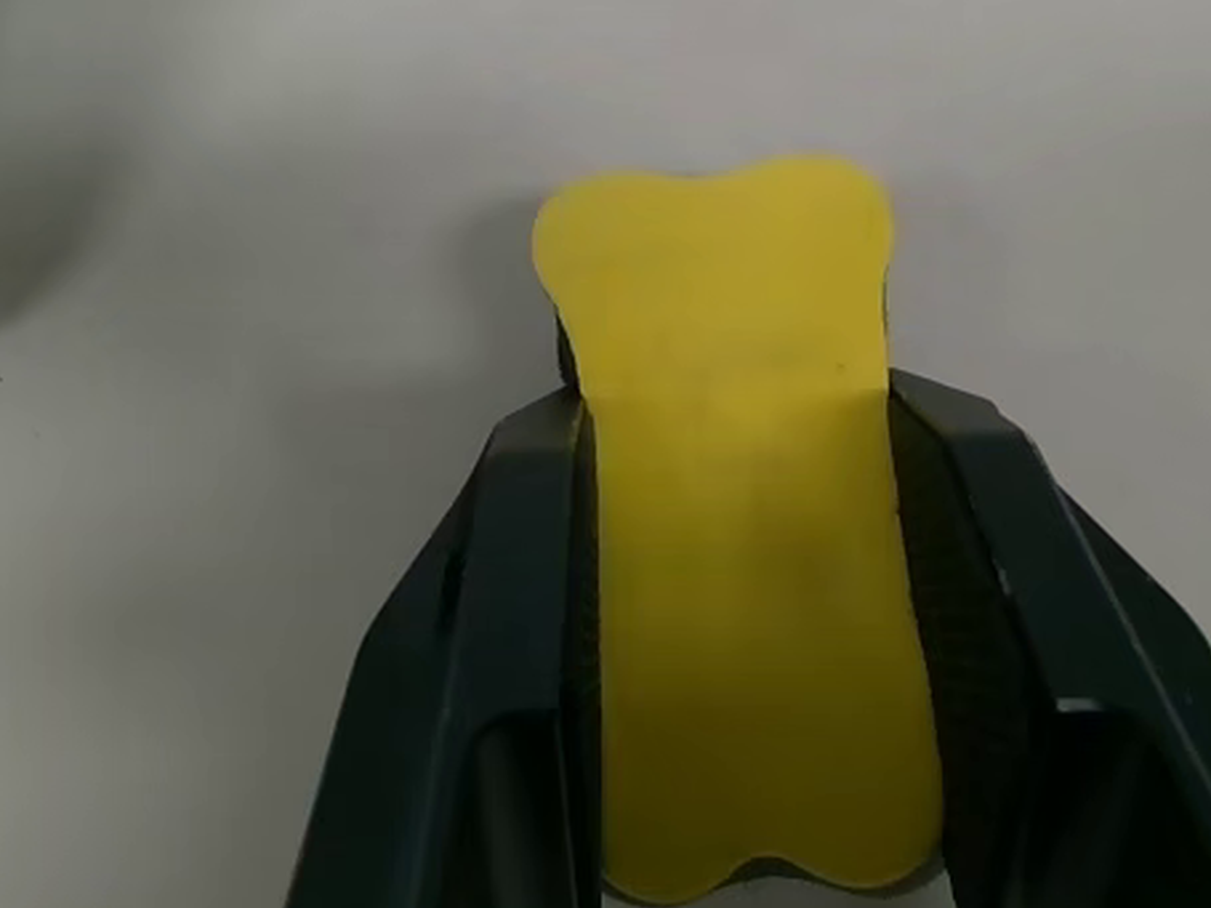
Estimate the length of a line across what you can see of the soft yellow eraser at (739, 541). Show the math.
Physical size ≈ 6.1 cm
Edges: (707, 176), (768, 860)
Size in the image = √((768 − 707)² + (860 − 176)²) = 687 px
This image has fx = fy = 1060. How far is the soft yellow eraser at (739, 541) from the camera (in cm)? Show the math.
Distance from the camera = focal length × physical size ÷ size in the image = 1060 × 6.1 ÷ 687 = 9.4 cm
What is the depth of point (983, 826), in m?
0.068
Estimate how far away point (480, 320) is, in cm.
13.9
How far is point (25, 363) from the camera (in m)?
0.133
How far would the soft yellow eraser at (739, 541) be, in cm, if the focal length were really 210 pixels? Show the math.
Distance from the camera = focal length × physical size ÷ size in the image = 210 × 6.1 ÷ 687 = 1.9 cm
